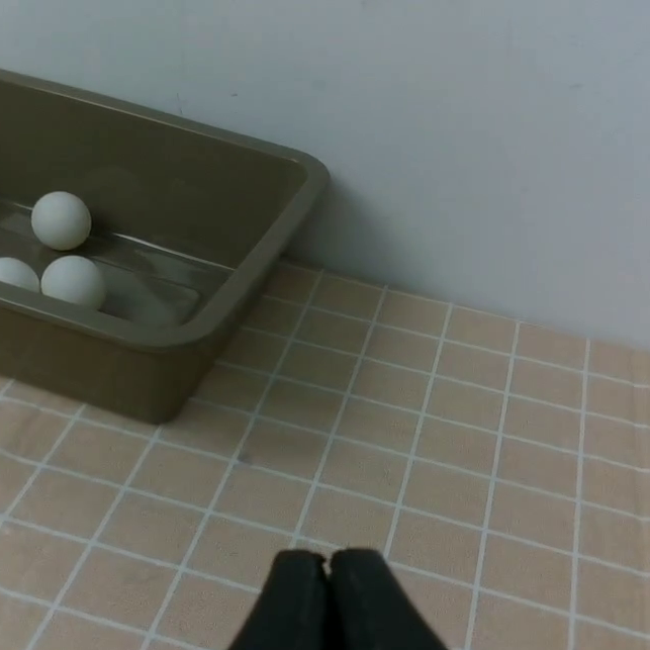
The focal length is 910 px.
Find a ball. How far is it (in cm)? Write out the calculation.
Location: (60, 213)
Opposite edges: (39, 199), (82, 242)
Span in pixels = sqrt((82 - 39)^2 + (242 - 199)^2) = 61 px
Real span: about 4.0 cm
Distance = focal length * real span / span in pixels = 910 * 4.0 / 61 = 59.7 cm
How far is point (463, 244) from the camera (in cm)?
62.6
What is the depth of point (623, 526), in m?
0.50
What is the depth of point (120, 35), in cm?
61.6
